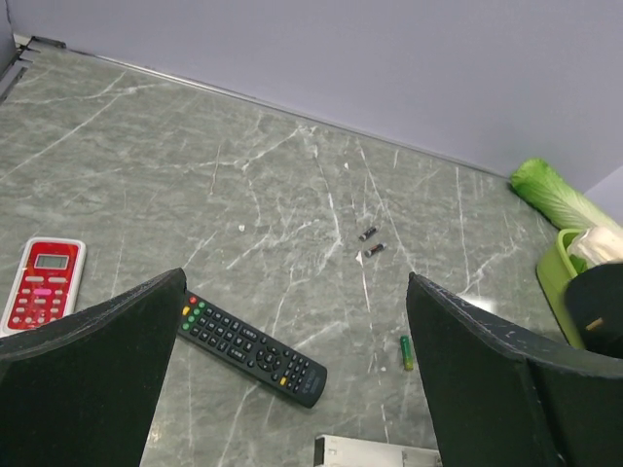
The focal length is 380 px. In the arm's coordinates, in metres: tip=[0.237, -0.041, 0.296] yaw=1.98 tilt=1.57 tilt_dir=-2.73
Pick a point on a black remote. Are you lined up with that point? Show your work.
Black remote: pixel (210, 328)
Where the gripper would land, going straight down: (191, 432)
Gap right in the picture: about -0.003 m
Gap up in the picture: about 0.097 m
Picture right, in the arm's axes = (cos(yaw), sin(yaw)) = (cos(1.98), sin(1.98)) = (-0.398, 0.917)
Picture up, in the arm's axes = (-sin(yaw), cos(yaw)) = (-0.917, -0.398)
Move = gap right * picture right + gap up * picture up = -0.003 * (-0.398, 0.917) + 0.097 * (-0.917, -0.398) = (-0.088, -0.041) m
Target = tip + move = (0.237, -0.041) + (-0.088, -0.041) = (0.149, -0.082) m
Length of the move = sqrt((-0.088)^2 + (-0.041)^2) = 0.097 m
Lined up (within 0.02 m)? 0.097 >= 0.02, so no
